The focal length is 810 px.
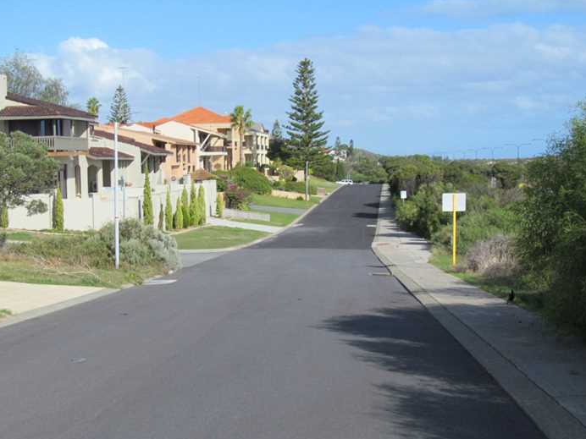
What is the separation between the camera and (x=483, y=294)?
21273mm

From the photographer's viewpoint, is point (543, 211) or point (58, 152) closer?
point (543, 211)

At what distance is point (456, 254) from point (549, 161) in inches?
1022

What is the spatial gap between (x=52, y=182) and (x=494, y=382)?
2234 centimetres

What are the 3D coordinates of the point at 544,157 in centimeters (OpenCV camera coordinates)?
(395, -97, 1276)

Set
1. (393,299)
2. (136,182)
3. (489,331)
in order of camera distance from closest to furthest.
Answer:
(489,331) → (393,299) → (136,182)

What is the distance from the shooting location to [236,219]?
7702 centimetres

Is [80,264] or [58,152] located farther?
[58,152]

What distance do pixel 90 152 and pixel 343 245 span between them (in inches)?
734

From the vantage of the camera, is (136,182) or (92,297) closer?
(92,297)

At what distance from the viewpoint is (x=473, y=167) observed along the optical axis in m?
74.2

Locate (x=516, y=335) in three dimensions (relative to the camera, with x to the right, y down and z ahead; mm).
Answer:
(3829, 1985, 13855)

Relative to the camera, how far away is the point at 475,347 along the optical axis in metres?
12.9

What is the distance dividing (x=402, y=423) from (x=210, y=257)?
33.3 metres

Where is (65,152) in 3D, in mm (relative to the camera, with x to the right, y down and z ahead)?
(-14875, -4378, 52373)

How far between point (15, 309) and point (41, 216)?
31161mm

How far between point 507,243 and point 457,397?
63.5 ft

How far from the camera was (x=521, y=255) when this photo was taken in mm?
13665

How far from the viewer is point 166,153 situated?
73.4m

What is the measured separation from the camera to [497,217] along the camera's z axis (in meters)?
38.1

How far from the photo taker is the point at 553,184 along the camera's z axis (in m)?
12.4

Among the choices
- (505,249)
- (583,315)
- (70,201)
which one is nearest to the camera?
(583,315)

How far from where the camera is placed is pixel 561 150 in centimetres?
1249
